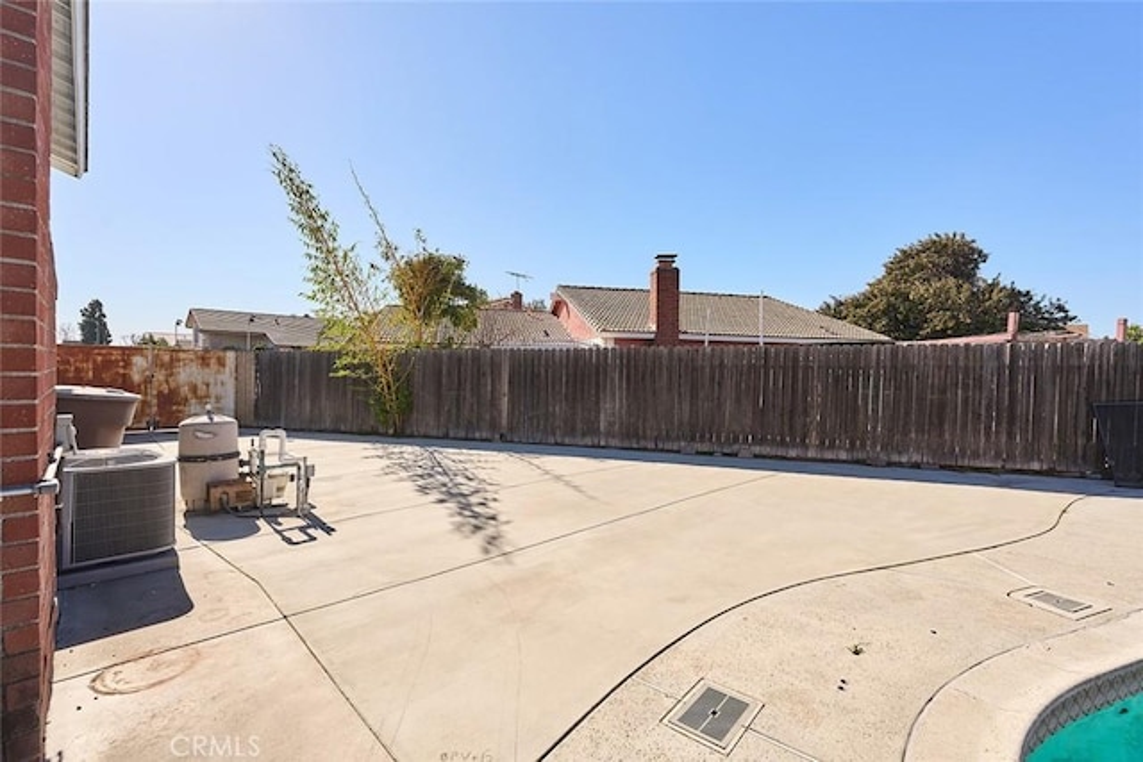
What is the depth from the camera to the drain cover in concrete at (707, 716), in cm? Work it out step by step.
Edges: (681, 699), (744, 731)
Physical size across the line of sight ≈ 28.9 cm
Apparent size = √((744 - 681)² + (731 - 699)²) = 71 px
Focal length ≈ 520 px
Depth = focal length · physical size / apparent size = 520 · 28.9 / 71 = 211.7 cm
